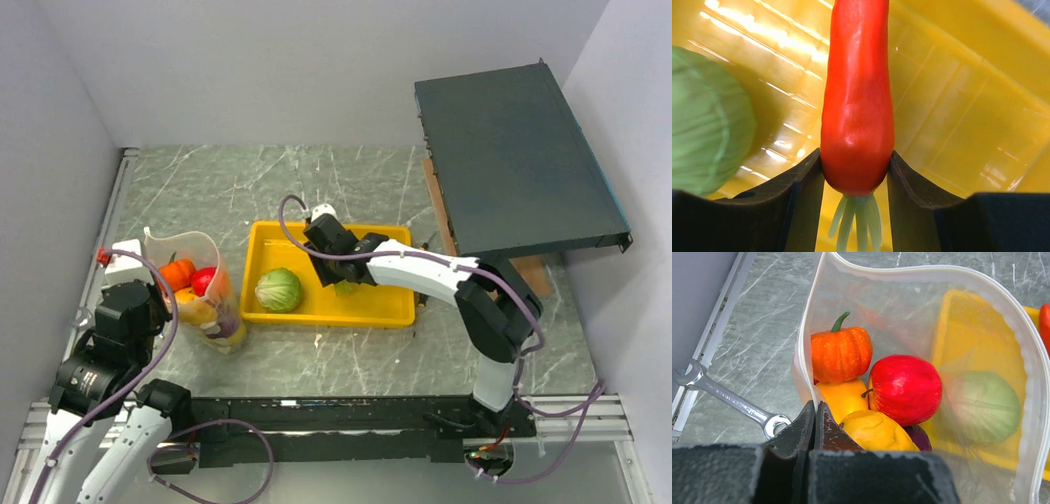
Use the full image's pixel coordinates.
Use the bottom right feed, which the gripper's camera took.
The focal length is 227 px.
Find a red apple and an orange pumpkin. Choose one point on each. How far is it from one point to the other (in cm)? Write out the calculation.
Red apple: pixel (906, 389), depth ≈ 21.3 cm
Orange pumpkin: pixel (841, 352), depth ≈ 23.0 cm
Difference in the image plane ≈ 7.0 cm
Depth difference = 23.0 − 21.3 = 1.7 cm
Distance = √(difference in the image plane² + depth difference²) = √(7.0² + 1.7²) = 7.2 cm
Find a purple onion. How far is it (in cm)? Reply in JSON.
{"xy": [920, 437], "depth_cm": 23.6}
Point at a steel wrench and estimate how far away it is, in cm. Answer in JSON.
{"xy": [727, 396], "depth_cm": 35.8}
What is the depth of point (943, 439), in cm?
29.3
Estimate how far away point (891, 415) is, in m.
0.22
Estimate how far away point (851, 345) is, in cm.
23.2
